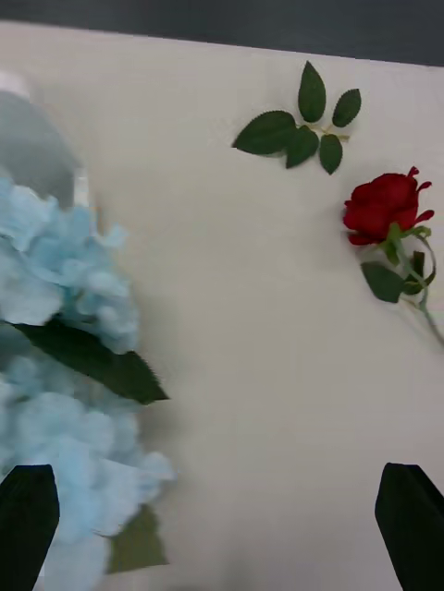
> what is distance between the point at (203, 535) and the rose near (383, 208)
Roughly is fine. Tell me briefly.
That's roughly 0.34m.
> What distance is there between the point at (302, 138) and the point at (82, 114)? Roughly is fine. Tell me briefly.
Roughly 0.23m.
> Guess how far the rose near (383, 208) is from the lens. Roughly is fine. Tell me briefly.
Approximately 0.35m.
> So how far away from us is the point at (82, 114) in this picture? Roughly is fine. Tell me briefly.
It's about 0.36m away.
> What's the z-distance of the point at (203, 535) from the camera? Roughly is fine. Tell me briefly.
0.31m or so.
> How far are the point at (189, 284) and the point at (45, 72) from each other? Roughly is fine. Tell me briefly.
That's roughly 0.26m.
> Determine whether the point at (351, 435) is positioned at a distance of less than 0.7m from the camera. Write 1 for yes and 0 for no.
1
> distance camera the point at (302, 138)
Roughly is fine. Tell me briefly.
That's 0.40m.
